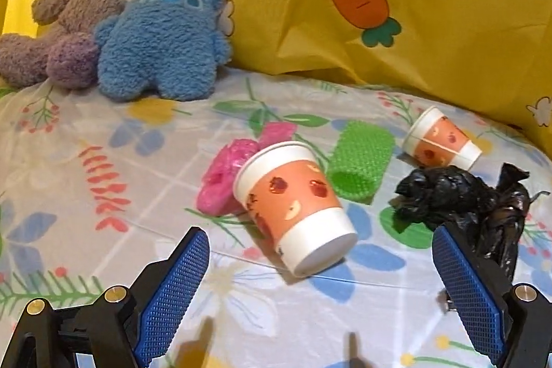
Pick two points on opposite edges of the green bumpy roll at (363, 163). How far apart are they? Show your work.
Physical size ≈ 5.7 cm
Endpoints: (332, 149), (384, 172)
Size in pixels = √((384 − 332)² + (172 − 149)²) = 57 px
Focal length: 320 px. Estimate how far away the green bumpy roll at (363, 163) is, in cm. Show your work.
Distance = focal length × physical size / size in pixels = 320 × 5.7 / 57 = 32.0 cm
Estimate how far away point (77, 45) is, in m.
0.297
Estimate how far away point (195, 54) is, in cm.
37.3
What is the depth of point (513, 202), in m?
0.226
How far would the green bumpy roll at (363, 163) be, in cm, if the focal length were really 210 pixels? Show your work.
Distance = focal length × physical size / size in pixels = 210 × 5.7 / 57 = 21.0 cm
